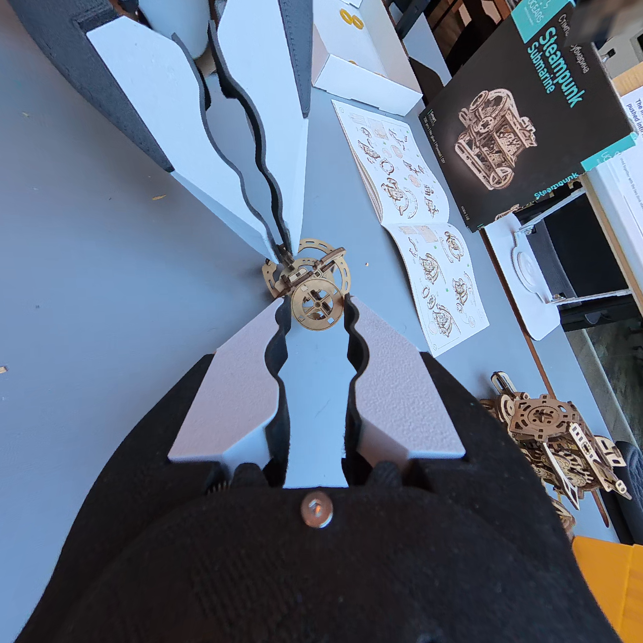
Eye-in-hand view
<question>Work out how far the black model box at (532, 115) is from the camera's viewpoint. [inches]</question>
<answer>12 in.</answer>
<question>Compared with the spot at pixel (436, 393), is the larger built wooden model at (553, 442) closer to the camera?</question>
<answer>No.</answer>
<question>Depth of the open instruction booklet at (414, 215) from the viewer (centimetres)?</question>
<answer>32 cm.</answer>
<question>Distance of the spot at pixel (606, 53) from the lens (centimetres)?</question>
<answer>261 cm.</answer>
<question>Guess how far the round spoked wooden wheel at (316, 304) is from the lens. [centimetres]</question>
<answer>15 cm.</answer>
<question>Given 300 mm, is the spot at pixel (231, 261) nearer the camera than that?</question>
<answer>Yes.</answer>
